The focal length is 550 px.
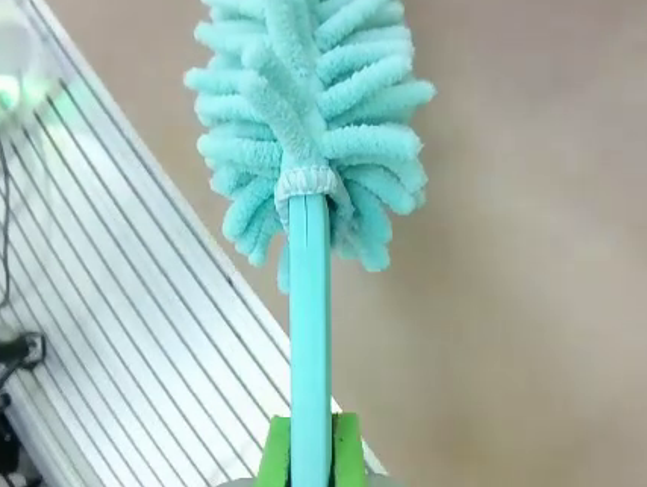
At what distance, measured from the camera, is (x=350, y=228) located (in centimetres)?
14.6

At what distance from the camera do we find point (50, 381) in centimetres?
65.7

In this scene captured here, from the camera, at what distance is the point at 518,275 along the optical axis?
354mm

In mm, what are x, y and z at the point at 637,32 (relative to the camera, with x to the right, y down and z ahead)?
(224, -152, 325)

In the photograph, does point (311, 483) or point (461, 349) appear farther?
point (461, 349)

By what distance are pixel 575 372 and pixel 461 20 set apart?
0.257 meters

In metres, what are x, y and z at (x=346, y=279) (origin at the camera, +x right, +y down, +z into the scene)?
(0.016, 0.026, 0.391)

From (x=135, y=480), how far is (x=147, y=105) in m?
0.463

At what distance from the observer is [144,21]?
0.443 metres

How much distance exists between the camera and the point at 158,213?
0.600 meters

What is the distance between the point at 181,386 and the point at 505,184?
1.385 ft

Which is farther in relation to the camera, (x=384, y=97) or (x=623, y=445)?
(x=623, y=445)

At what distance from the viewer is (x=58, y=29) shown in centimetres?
65.6

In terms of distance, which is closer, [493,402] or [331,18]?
[331,18]

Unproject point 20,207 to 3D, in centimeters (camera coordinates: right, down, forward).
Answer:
(-41.3, -5.6, 66.9)

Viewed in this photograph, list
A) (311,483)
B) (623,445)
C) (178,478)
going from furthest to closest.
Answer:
(178,478) → (623,445) → (311,483)

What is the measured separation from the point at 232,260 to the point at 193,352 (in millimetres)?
213

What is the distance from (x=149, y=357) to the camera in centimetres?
60.6

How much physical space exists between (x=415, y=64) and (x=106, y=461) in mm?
596

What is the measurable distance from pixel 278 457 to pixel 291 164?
68 mm

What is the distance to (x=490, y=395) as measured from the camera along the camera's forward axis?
360 mm

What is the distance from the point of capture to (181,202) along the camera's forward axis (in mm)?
592

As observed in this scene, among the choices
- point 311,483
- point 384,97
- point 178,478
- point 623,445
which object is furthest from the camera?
point 178,478
